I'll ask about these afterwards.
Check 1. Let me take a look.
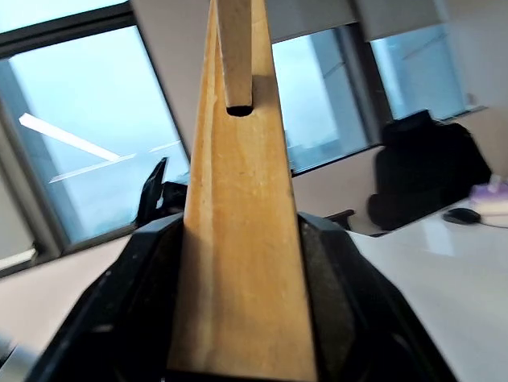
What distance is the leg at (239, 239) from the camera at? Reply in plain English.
From where the picture was taken, the leg at (239, 239) is about 8.1 centimetres away.
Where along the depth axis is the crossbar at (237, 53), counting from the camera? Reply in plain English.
The depth at the crossbar at (237, 53) is 9.3 centimetres.
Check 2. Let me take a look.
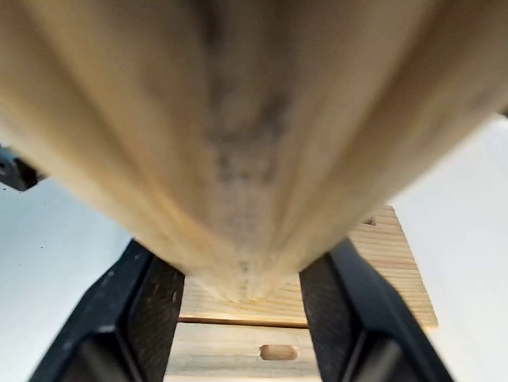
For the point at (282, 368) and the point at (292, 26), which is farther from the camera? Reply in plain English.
Ranking the point at (282, 368) and the point at (292, 26) by depth, the farther comes out as the point at (282, 368).
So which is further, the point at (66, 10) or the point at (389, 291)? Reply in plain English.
Checking the point at (66, 10) against the point at (389, 291), the farther from the camera turns out to be the point at (389, 291).
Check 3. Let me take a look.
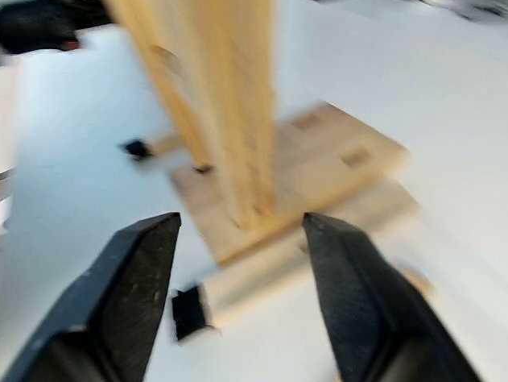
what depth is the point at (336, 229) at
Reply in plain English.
From the viewpoint of this photo, the point at (336, 229) is 7.5 centimetres away.
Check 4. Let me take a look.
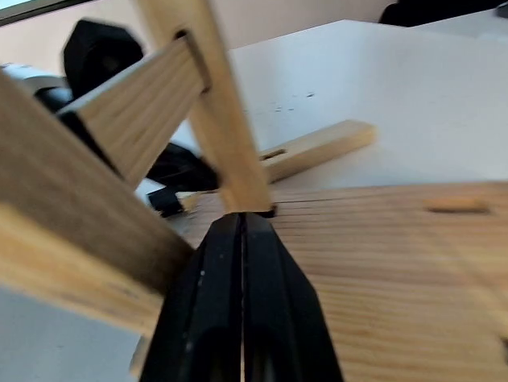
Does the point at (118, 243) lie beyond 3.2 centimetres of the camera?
yes
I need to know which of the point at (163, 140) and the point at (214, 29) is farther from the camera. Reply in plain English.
Of the point at (163, 140) and the point at (214, 29), the camera is farther from the point at (214, 29).
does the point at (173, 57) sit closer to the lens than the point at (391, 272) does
yes
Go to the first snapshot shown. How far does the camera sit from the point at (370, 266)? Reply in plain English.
The point at (370, 266) appears at a camera distance of 6.3 centimetres.
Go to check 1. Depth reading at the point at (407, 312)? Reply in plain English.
The depth at the point at (407, 312) is 5.3 centimetres.
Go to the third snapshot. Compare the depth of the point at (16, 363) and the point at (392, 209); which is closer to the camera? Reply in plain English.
Of the point at (16, 363) and the point at (392, 209), the lower depth value goes to the point at (16, 363).
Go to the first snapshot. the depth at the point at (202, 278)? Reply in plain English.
The camera is separated from the point at (202, 278) by 7.5 centimetres.
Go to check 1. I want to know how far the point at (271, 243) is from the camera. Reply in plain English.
The distance between the lens and the point at (271, 243) is 7.9 centimetres.
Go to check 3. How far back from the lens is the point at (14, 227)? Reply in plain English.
Seen from the camera, the point at (14, 227) lies at a depth of 26.8 centimetres.
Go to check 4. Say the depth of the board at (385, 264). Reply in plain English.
The distance between the lens and the board at (385, 264) is 14.1 centimetres.
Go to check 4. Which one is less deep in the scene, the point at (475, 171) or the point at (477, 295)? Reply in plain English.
When the point at (475, 171) and the point at (477, 295) are compared by distance to the camera, the closer is the point at (477, 295).
